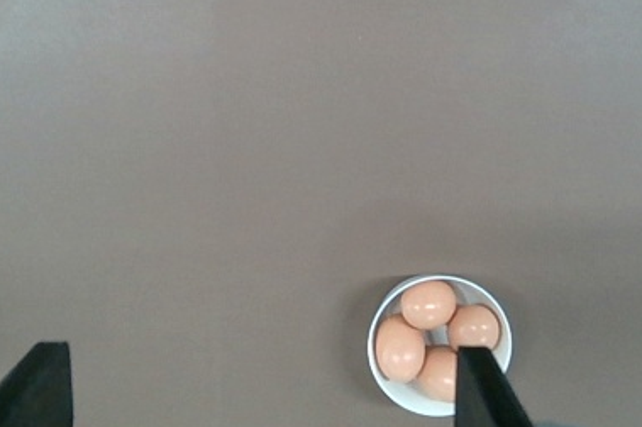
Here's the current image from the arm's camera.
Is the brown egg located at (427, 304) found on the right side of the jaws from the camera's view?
Yes
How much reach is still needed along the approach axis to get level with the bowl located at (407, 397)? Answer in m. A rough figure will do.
I'd say 0.35 meters.
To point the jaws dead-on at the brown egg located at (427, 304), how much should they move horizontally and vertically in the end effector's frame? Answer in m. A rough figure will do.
It's 0.11 meters right and 0.13 meters down in the gripper's frame.
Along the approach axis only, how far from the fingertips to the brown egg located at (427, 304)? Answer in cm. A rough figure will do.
That'd be 35 centimeters.
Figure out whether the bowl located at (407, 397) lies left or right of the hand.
Right, no doubt.
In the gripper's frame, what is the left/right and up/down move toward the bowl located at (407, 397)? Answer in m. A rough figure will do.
The in-plane displacement from the gripper axis to the bowl located at (407, 397) amounts to 0.09 meters right and 0.21 meters down.
